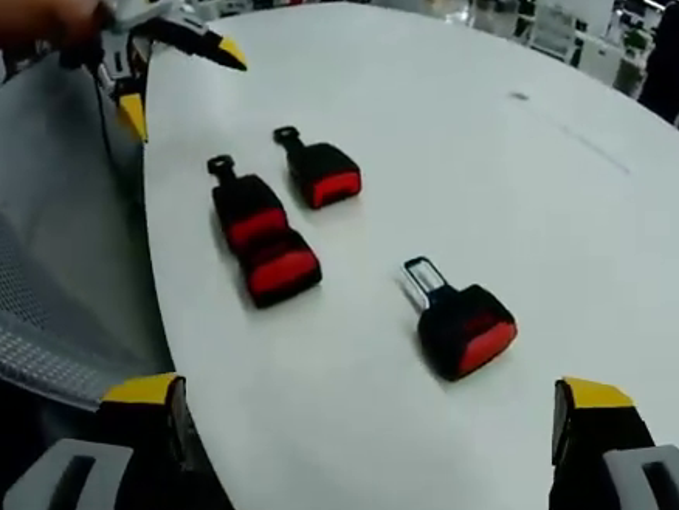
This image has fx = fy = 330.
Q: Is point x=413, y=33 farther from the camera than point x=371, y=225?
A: Yes
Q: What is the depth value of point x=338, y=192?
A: 29 cm
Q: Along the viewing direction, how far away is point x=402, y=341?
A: 21 cm
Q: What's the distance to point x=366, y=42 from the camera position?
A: 74 cm
